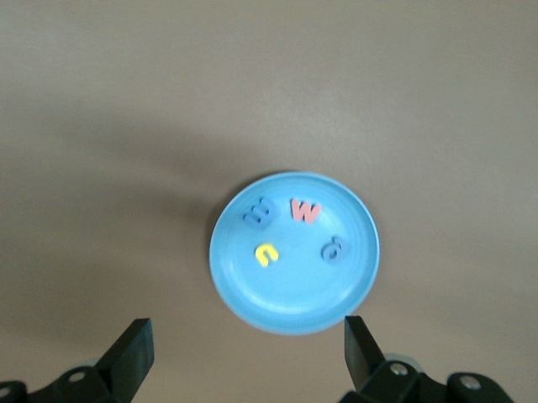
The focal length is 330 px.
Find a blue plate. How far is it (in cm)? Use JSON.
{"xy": [294, 248], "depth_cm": 39.0}
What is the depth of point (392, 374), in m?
0.101
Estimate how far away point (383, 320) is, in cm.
41.7
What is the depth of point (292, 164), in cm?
37.4
